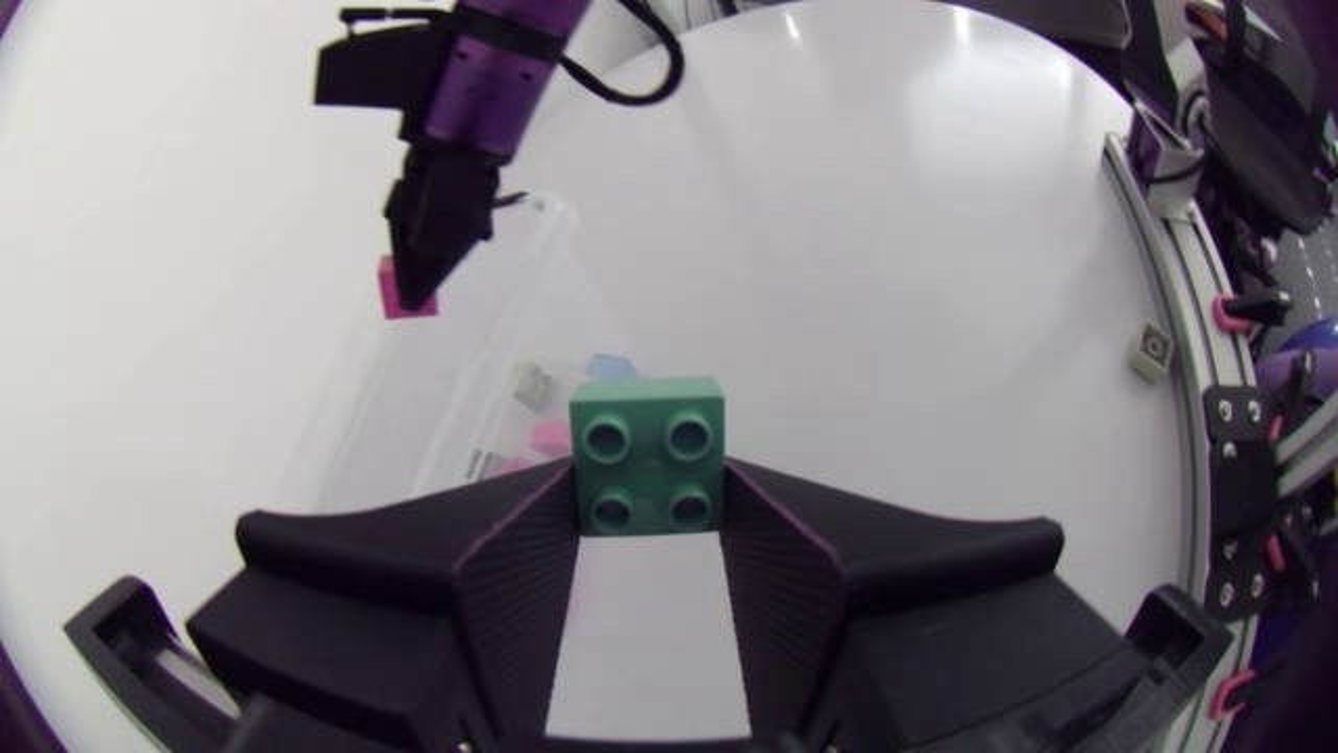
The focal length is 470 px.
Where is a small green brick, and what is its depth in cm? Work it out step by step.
Pixel: (649, 421)
Edges: (573, 459), (721, 454)
Size in pixels = √((721 - 573)² + (459 - 454)²) = 148 px
Actual size ≈ 3.1 cm
Distance = focal length · actual size / size in pixels = 470 · 3.1 / 148 = 9.8 cm
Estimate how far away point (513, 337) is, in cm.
23.3
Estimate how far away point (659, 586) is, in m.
0.294
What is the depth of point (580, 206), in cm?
58.2
